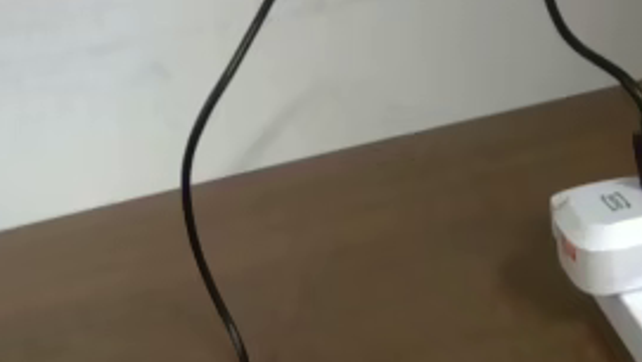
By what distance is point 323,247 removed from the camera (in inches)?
19.46

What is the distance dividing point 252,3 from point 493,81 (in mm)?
196

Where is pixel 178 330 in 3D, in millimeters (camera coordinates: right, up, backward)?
(-84, -88, -442)

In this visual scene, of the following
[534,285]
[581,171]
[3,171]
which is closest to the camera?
[534,285]

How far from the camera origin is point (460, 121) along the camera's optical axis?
2.070ft

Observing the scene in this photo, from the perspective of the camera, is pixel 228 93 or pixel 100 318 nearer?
pixel 100 318

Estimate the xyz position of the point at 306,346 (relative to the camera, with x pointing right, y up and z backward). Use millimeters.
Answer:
(-8, -88, -402)

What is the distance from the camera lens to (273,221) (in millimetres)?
544

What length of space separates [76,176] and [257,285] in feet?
0.753

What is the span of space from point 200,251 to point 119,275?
6.1 centimetres

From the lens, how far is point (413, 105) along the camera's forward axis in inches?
24.49

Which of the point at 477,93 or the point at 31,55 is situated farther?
the point at 477,93

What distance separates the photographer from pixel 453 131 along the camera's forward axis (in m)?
0.620

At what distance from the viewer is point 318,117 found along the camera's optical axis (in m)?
0.619

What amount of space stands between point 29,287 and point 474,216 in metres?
0.312

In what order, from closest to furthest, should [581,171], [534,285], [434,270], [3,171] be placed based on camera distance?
[534,285]
[434,270]
[581,171]
[3,171]

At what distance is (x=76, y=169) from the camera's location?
61.7 centimetres

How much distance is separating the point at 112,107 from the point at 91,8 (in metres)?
0.077

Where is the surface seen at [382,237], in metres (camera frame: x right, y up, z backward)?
(0.038, -0.037, -0.491)

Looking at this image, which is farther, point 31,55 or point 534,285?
point 31,55

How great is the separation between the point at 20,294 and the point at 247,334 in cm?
19.9

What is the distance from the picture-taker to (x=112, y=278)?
518mm

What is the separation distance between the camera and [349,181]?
57.5 cm
